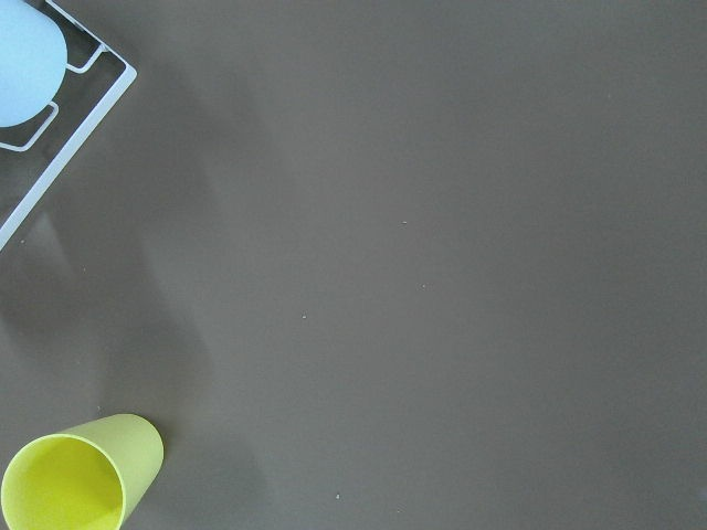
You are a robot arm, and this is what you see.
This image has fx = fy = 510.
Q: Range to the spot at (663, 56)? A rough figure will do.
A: Approximately 37 centimeters
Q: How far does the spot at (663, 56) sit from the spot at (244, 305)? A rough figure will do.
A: Approximately 35 centimeters
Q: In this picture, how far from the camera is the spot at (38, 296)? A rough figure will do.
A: Approximately 38 centimeters
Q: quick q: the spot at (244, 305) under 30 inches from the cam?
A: Yes
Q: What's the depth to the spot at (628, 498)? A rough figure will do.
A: Approximately 37 centimeters
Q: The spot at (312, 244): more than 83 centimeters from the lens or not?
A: No
